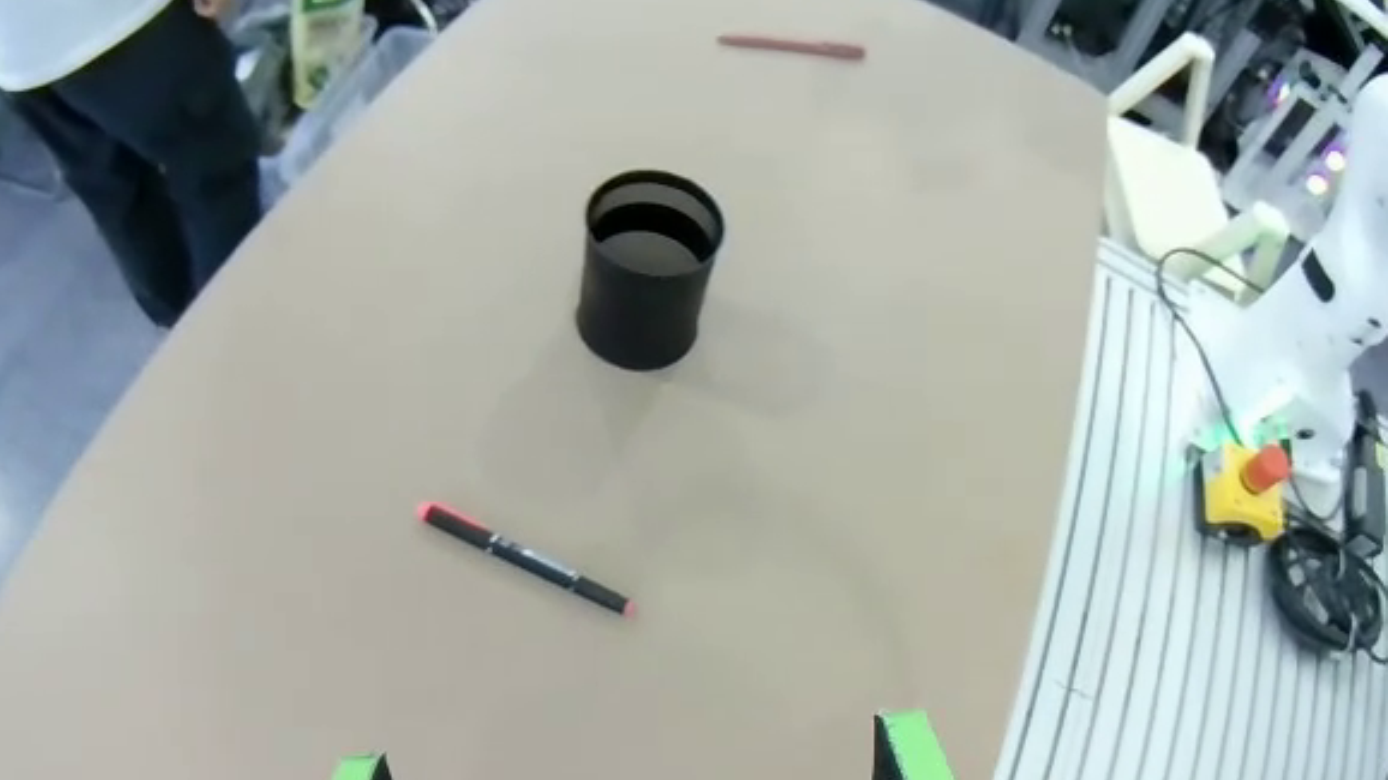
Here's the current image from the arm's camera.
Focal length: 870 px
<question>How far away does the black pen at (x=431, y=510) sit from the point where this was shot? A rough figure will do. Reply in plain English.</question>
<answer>From where the picture was taken, the black pen at (x=431, y=510) is about 50 cm away.</answer>
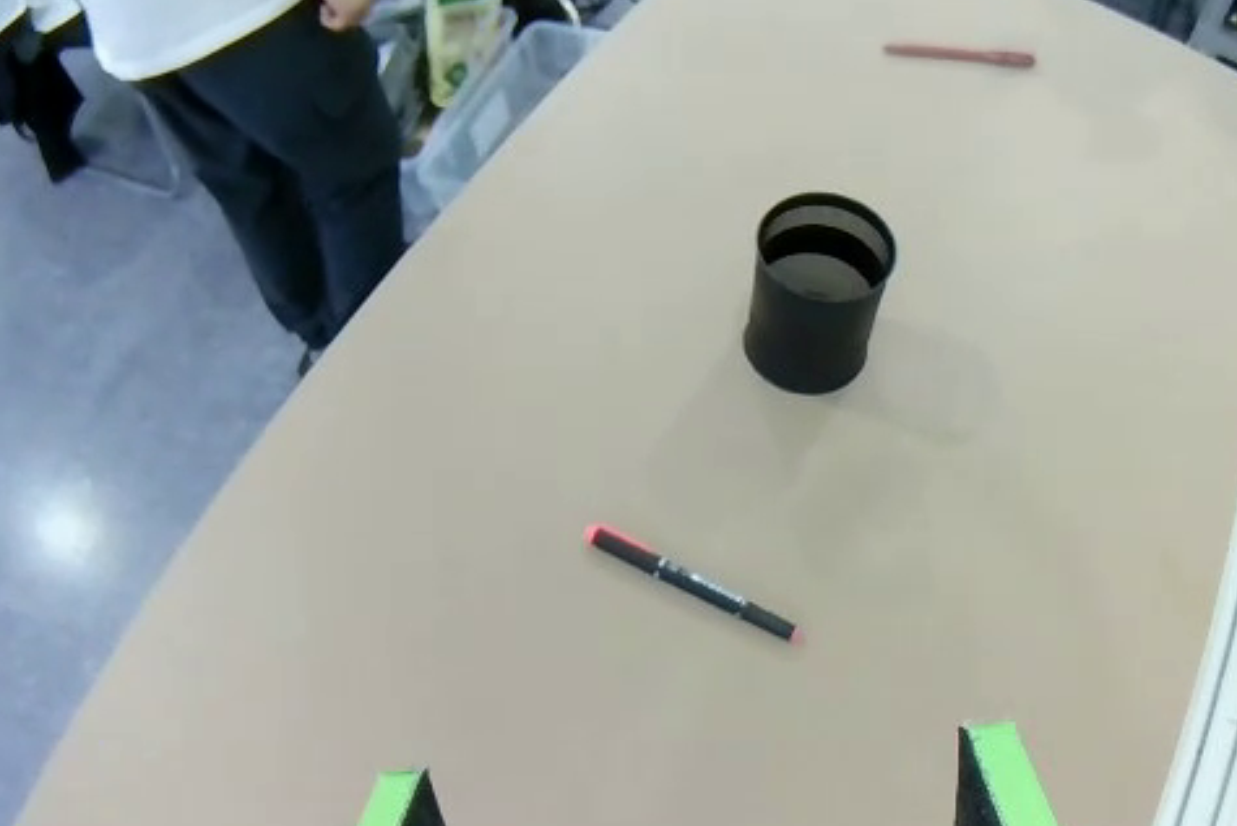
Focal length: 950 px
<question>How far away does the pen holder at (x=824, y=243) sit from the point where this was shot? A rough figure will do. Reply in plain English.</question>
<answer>From where the picture was taken, the pen holder at (x=824, y=243) is about 57 cm away.</answer>
